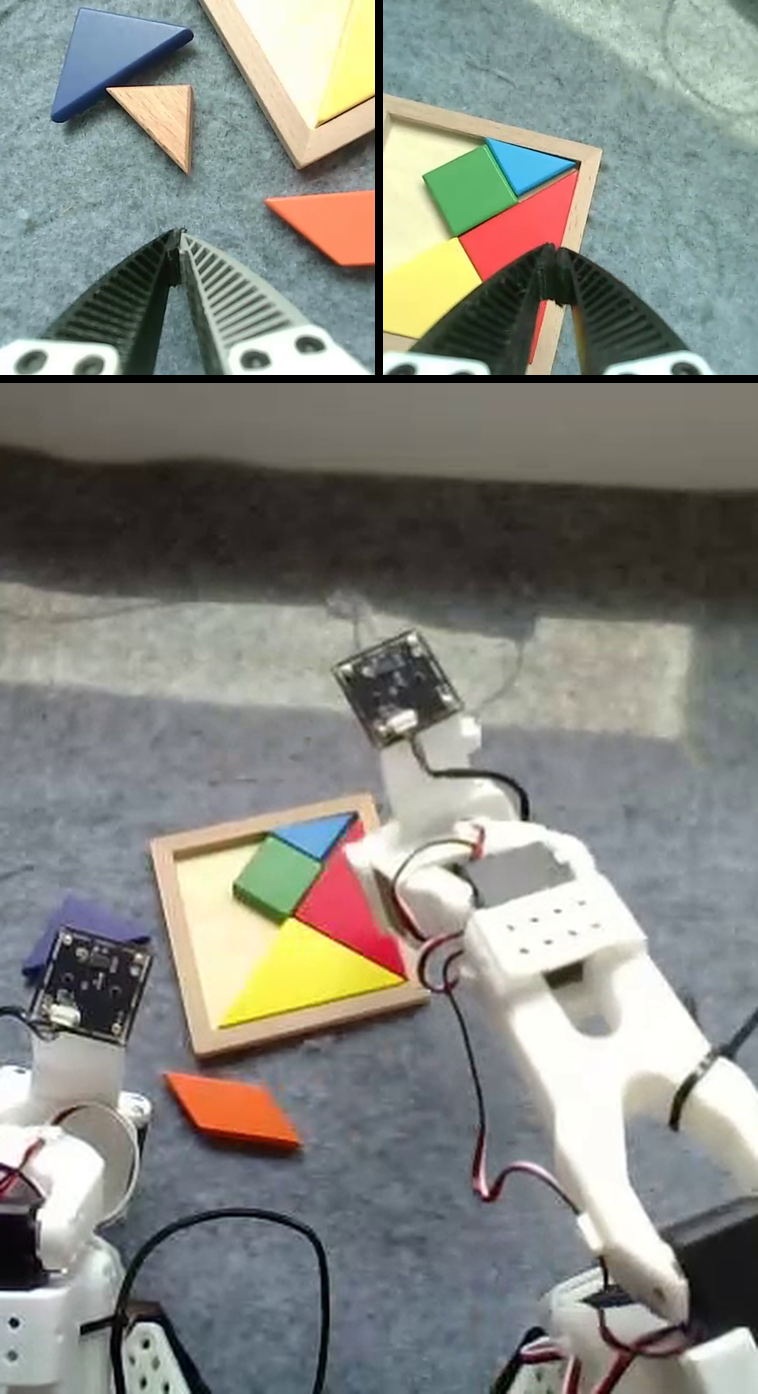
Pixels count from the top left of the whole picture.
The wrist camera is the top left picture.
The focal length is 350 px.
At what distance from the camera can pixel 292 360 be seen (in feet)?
0.228

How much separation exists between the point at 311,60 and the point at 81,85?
89 millimetres

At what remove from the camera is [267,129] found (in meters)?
0.136

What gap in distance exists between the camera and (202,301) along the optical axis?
0.303 ft

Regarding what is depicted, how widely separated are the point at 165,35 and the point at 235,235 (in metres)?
0.081

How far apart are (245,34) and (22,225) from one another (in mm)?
118

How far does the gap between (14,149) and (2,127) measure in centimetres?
1.2

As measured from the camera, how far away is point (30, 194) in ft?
0.495

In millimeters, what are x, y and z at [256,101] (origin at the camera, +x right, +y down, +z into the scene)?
(27, -34, 138)

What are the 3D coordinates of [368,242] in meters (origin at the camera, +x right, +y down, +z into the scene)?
(0.061, 0.018, 0.117)

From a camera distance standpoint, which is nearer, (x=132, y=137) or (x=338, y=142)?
(x=338, y=142)

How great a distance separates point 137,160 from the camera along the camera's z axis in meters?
0.144

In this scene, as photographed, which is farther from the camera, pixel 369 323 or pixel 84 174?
pixel 84 174

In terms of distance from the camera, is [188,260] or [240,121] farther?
[240,121]

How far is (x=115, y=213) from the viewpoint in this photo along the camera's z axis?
0.144 metres

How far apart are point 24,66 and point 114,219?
0.259 feet

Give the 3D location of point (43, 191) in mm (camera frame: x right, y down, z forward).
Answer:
(-60, 1, 150)

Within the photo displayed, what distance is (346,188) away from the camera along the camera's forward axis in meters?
0.129

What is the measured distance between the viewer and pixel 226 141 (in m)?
0.138

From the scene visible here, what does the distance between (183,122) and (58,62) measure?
0.064 m

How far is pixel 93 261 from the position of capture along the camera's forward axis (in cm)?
14.3
